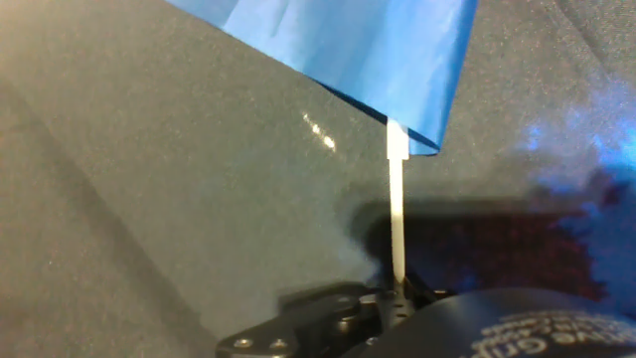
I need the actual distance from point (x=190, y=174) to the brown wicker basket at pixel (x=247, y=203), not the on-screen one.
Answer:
not found
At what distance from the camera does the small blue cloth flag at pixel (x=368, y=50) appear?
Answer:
about 20.1 centimetres
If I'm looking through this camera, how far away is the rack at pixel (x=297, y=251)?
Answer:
not in view
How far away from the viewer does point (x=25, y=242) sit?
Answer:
about 22.0 centimetres
